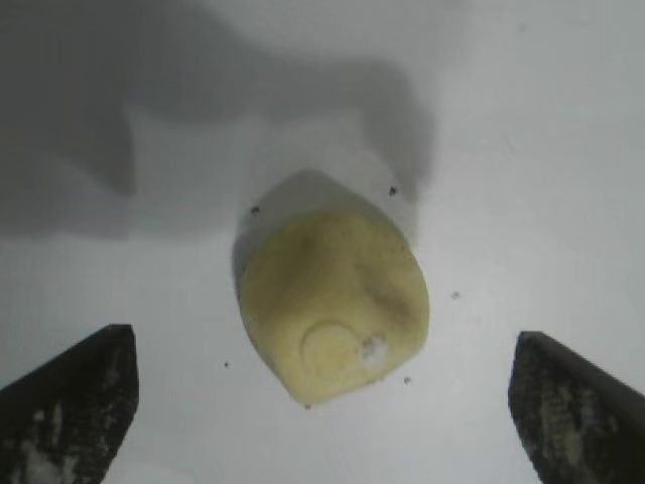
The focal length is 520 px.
Please give distance of the spot at pixel x=491, y=219 from the spot at pixel x=374, y=55.
Options: 4.5cm | 7.3cm | 19.0cm | 11.8cm
7.3cm
I want to know how far the spot at pixel x=374, y=55 is from the camera.
Options: 10.4cm | 18.2cm
18.2cm
What is the distance between the camera and the spot at pixel x=472, y=317?
Options: 11.2cm | 19.8cm | 6.4cm | 34.9cm
19.8cm
What's the camera's distance to the spot at pixel x=22, y=134?
Options: 18.3cm | 36.4cm
18.3cm
Using depth, how far is the spot at pixel x=22, y=134 from the spot at pixel x=539, y=160?
Options: 11.3cm | 18.4cm
18.4cm
